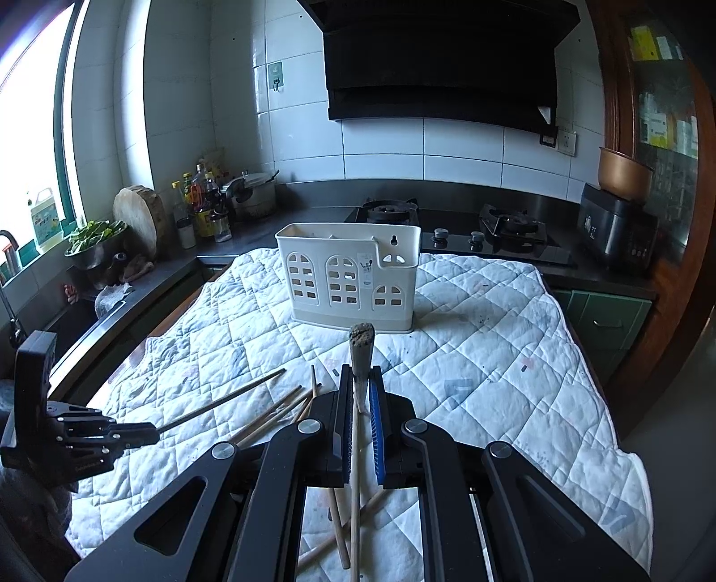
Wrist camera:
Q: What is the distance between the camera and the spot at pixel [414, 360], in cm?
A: Estimated at 35.4 centimetres.
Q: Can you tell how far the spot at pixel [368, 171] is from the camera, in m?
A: 1.052 metres, roughly.
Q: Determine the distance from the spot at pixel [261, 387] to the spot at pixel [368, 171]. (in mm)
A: Approximately 996 millimetres.
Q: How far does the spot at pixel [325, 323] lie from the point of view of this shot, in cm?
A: It's 42.1 centimetres away.
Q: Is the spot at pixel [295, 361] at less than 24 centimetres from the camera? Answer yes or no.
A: no
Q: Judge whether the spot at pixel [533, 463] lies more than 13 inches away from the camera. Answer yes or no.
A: no
